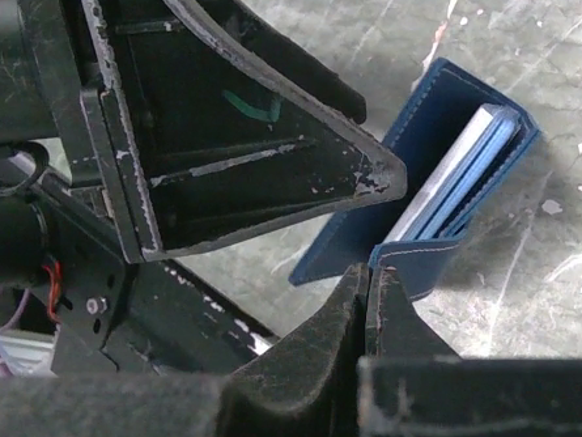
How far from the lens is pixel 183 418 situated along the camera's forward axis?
0.111 ft

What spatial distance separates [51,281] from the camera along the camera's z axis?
0.429 metres

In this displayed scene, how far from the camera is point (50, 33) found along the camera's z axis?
0.166 m

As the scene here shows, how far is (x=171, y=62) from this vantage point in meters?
0.159

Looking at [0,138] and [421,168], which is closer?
[0,138]

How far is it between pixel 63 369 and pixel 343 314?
38.5cm

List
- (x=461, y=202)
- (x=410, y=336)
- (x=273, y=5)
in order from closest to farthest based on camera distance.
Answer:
(x=410, y=336) → (x=461, y=202) → (x=273, y=5)

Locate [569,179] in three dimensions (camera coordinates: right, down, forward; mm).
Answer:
(121, -17, 229)

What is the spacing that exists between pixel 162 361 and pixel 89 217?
114 mm

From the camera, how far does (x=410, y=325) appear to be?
3.85 inches

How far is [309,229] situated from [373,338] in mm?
220

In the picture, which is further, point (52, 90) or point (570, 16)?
point (570, 16)

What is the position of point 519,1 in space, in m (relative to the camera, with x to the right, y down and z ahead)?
(0.102, -0.098, 0.239)

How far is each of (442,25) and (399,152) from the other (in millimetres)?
88

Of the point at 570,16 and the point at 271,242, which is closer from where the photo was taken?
the point at 570,16

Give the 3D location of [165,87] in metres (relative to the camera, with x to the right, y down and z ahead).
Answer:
(-0.033, -0.036, 0.162)

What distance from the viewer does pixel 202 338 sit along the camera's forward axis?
36.4cm

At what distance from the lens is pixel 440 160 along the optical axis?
0.214 m

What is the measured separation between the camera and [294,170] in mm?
176

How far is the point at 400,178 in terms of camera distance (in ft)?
0.592

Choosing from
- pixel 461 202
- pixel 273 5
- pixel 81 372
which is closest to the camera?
pixel 461 202

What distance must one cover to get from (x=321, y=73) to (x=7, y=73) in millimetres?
120
